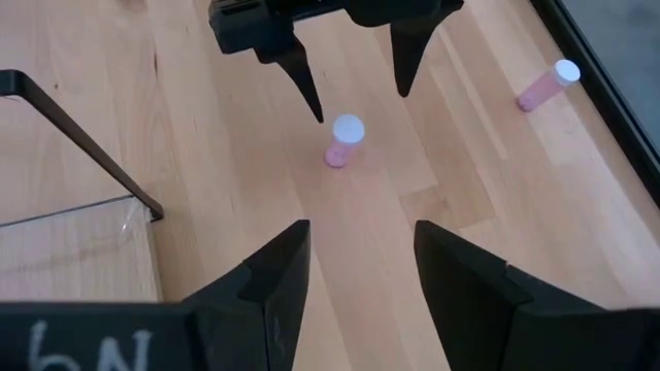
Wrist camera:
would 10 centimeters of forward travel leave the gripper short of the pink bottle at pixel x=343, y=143 Yes.
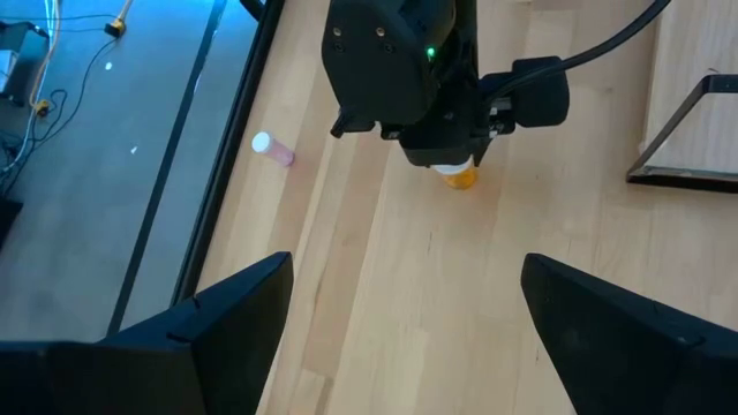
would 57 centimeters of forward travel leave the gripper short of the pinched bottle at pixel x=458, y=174 No.
